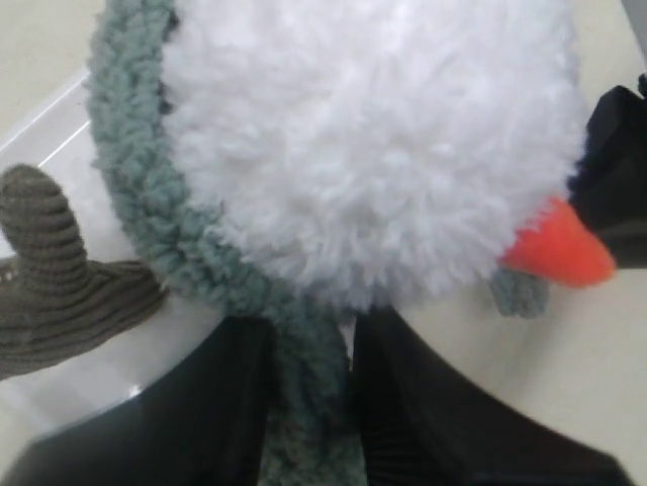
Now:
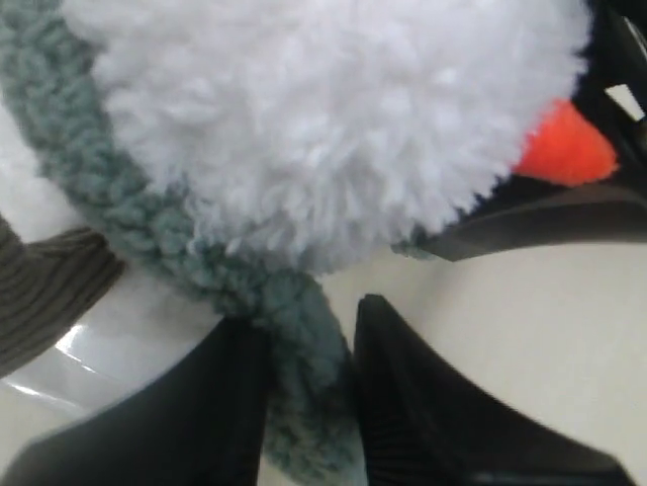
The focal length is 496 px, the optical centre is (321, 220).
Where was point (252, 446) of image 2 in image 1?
on the gripper
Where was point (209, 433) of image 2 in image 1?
on the gripper
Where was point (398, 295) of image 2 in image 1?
hidden
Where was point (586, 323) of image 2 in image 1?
out of view
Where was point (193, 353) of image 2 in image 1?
on the gripper
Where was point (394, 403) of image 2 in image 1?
on the gripper
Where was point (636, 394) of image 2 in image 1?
out of view
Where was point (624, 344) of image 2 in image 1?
out of view
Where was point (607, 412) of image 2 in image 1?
out of view
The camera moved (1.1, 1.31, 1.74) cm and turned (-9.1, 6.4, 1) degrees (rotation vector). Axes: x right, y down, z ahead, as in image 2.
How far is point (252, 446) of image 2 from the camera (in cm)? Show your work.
In image 1: it moves with the camera, so can't triangulate
Estimated depth ≈ 9.3 cm
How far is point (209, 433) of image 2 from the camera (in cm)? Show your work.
In image 1: it moves with the camera, so can't triangulate
Estimated depth ≈ 6.0 cm
